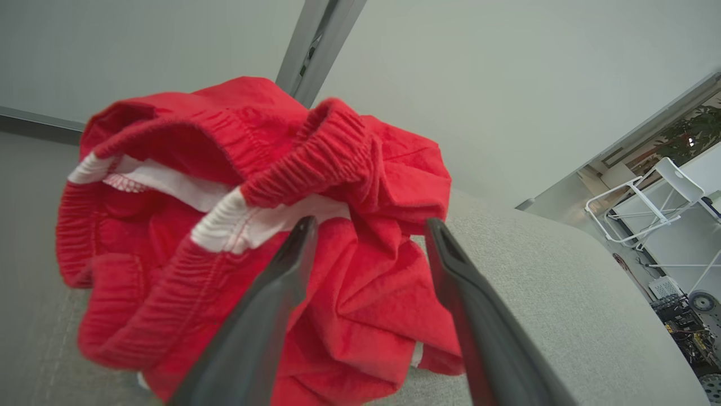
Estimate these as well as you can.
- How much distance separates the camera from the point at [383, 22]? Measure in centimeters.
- I'd say 45.8 cm.
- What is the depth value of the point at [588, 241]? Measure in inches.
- The point at [588, 241] sits about 25.4 in away.
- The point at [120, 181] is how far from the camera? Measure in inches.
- Somewhere near 5.0 in.
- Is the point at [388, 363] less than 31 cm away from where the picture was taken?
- yes
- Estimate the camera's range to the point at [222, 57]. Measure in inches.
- About 17.5 in from the camera.
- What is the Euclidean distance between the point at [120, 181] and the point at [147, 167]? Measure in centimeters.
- Estimated: 1.3 cm.
